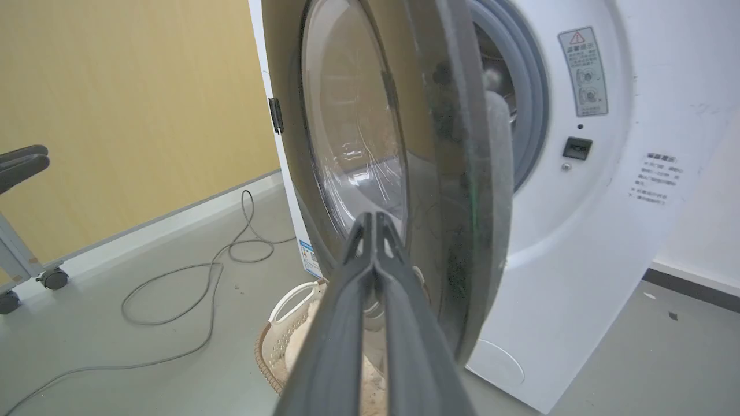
Q1. Measure how far the spot at (194, 215) and the plain yellow panel wall at (144, 104) are from each other. Measure in millimeters. A rough figure will do. Answer in JSON.
A1. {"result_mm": 417}

Q2. how far away is the spot at (126, 89) from the camera in this shot
Measure in millimeters. A rough figure will do. Answer in JSON.
A2. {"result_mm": 785}

Q3. Say the depth of the plain yellow panel wall at (144, 104). Measure in millimeters. A rough figure will do. Answer in JSON.
A3. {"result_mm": 833}

